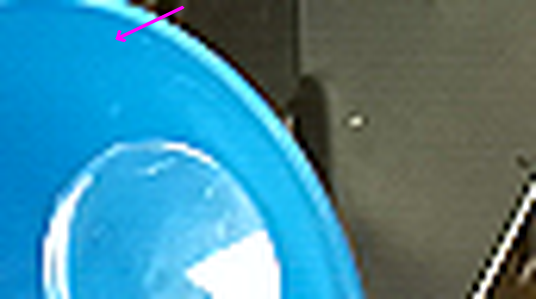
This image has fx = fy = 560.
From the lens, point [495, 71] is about 46.4 centimeters away.
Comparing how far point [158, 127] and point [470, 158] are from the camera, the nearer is point [158, 127].
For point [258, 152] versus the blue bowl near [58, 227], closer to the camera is point [258, 152].
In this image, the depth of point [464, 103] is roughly 46.8 centimeters.
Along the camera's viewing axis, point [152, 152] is 18.8 centimeters out.
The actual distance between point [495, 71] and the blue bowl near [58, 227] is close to 38.1 centimeters.
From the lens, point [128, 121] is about 18.1 centimeters away.
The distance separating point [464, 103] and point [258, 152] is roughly 36.1 centimeters.
